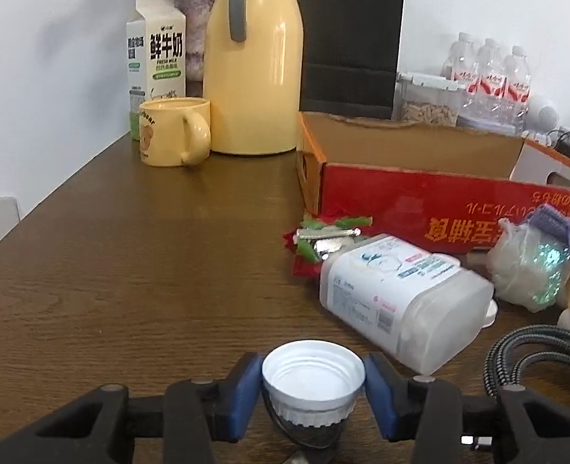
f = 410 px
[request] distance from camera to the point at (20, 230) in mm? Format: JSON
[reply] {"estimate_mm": 343}
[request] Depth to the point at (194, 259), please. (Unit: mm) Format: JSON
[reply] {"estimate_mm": 305}
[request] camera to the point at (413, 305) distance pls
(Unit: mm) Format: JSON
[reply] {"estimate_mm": 190}
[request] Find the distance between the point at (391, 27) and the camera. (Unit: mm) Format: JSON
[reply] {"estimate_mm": 607}
